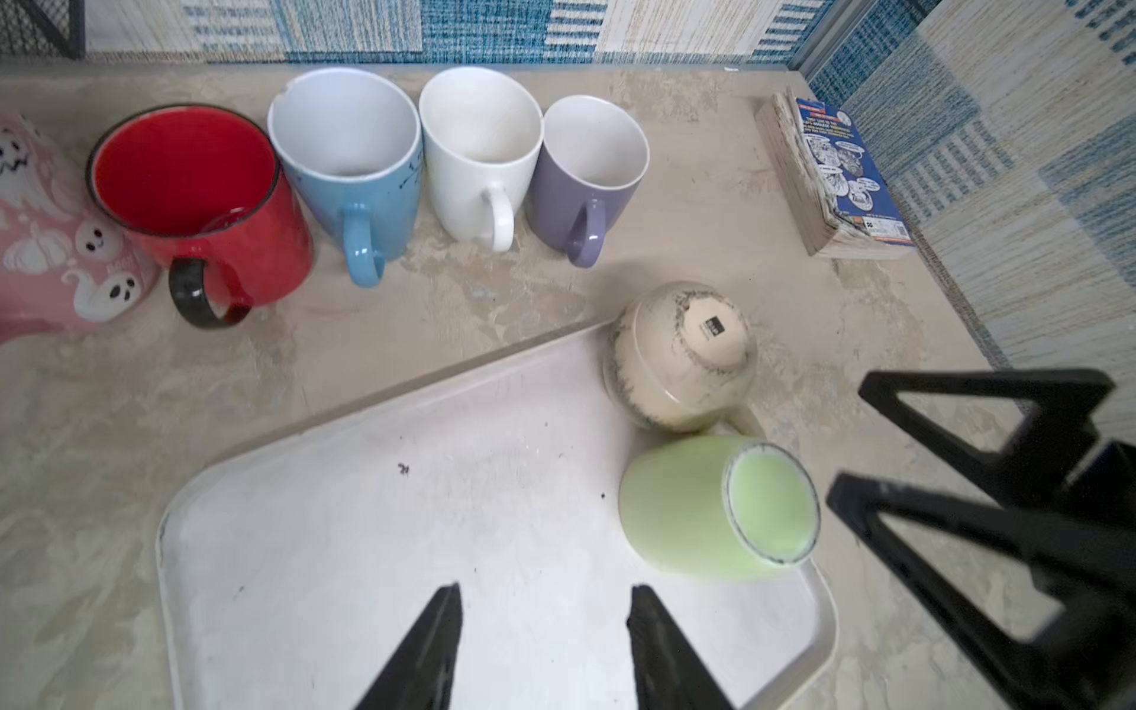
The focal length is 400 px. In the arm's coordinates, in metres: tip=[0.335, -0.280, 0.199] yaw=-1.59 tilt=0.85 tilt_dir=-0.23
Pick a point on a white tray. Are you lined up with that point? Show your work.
White tray: at (309, 543)
Spot straight below the gripper: (478, 529)
Error right in the picture ≈ -0.100 m
Error up in the picture ≈ -0.005 m
Picture right, in the arm's axes = (cos(yaw), sin(yaw)) = (cos(-1.59), sin(-1.59)) = (-0.019, -1.000)
Picture up, in the arm's axes = (-sin(yaw), cos(yaw)) = (1.000, -0.019)
Move = error right × picture right + error up × picture up = -0.100 × (-0.019, -1.000) + (-0.005) × (1.000, -0.019) = (-0.003, 0.100) m
New position = tip + move = (0.335, -0.280) + (-0.003, 0.100) = (0.332, -0.180) m
Length of the move = √((-0.003)² + 0.100²) = 0.100 m
Lined up (within 0.02 m)? 0.100 ≥ 0.02, so no
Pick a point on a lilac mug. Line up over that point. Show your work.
Lilac mug: at (593, 158)
Spot straight below the gripper: (478, 529)
Error right in the picture ≈ 0.086 m
Error up in the picture ≈ 0.284 m
Picture right, in the arm's axes = (cos(yaw), sin(yaw)) = (cos(-1.59), sin(-1.59)) = (-0.019, -1.000)
Picture up, in the arm's axes = (-sin(yaw), cos(yaw)) = (1.000, -0.019)
Move = error right × picture right + error up × picture up = 0.086 × (-0.019, -1.000) + 0.284 × (1.000, -0.019) = (0.282, -0.091) m
New position = tip + move = (0.335, -0.280) + (0.282, -0.091) = (0.617, -0.371) m
Length of the move = √(0.282² + (-0.091)²) = 0.296 m
Lined up before moving (within 0.02 m)? 0.296 ≥ 0.02, so no
